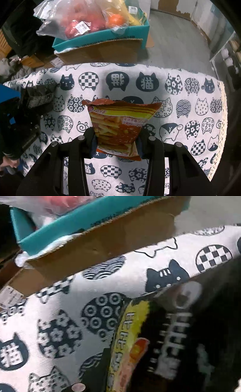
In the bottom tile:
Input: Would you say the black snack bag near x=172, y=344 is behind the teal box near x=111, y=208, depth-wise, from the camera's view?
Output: no
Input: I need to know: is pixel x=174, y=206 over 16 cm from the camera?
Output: yes
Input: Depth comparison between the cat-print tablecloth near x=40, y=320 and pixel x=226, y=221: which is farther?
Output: pixel x=226, y=221
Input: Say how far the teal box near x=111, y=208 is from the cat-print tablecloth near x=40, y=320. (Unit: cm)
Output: approximately 20.2 cm
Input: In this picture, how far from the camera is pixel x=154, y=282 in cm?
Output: approximately 14.6 cm
